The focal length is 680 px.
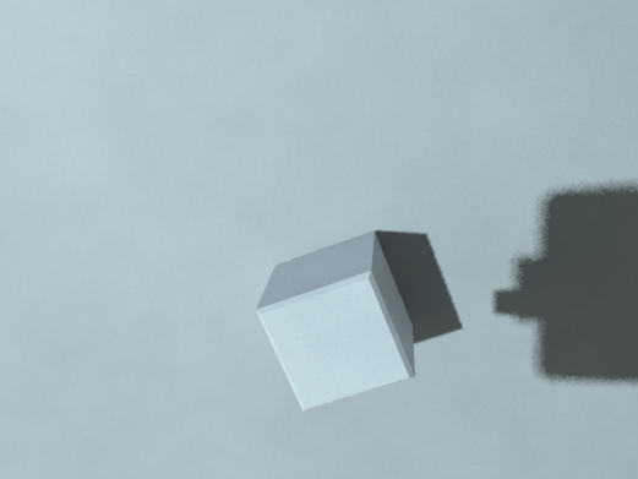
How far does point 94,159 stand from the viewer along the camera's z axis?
0.667 ft

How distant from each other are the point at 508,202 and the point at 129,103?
113 mm

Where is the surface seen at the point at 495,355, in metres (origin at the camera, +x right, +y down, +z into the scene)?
(0.054, 0.036, 0.211)

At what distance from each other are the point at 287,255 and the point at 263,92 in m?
0.049

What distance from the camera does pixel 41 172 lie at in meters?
0.206

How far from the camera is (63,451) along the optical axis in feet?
0.790

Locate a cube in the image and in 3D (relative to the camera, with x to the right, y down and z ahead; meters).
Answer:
(338, 322), at (0.005, 0.021, 0.177)

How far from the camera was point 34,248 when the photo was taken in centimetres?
21.5

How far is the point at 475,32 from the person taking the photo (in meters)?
0.180

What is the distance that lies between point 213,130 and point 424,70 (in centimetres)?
6.2

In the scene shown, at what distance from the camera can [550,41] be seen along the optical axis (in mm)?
178

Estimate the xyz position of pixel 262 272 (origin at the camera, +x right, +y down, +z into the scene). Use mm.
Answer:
(-17, 10, 210)

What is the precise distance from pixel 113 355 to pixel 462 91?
0.452 feet

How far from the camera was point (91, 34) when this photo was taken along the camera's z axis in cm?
19.1

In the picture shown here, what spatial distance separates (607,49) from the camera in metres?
0.178
